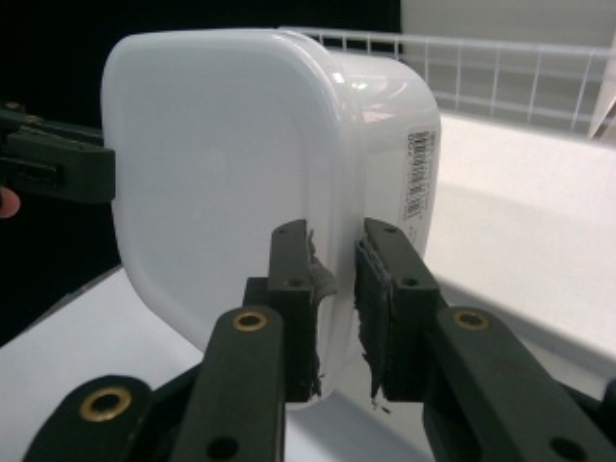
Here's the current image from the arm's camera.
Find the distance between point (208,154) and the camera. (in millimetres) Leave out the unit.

150

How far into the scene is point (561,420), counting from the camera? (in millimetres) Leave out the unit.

50

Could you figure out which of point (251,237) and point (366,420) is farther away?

point (366,420)

